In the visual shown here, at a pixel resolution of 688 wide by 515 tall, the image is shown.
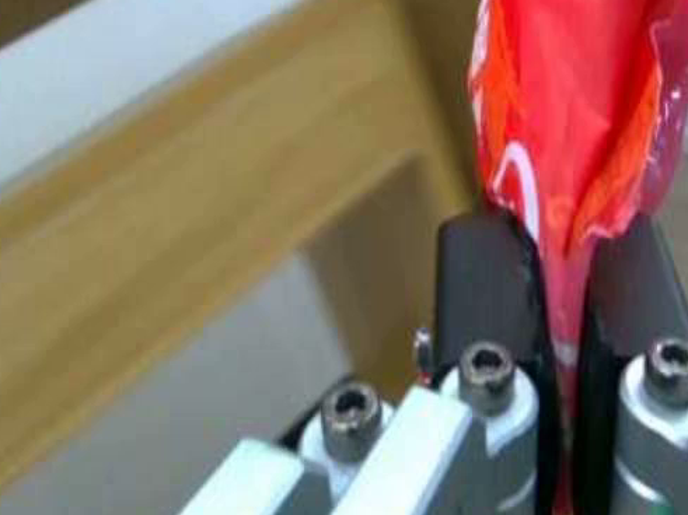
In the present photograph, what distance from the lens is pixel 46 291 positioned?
0.323m

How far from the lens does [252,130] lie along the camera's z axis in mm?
364

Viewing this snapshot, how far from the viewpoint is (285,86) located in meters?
0.374

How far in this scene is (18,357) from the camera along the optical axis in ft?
1.052

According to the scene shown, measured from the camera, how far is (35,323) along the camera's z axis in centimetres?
32.3

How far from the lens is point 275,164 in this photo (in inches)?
14.63

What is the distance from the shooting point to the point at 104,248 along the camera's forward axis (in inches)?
13.07

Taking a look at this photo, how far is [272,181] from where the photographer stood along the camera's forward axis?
0.371 m

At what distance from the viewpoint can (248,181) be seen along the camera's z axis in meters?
0.365
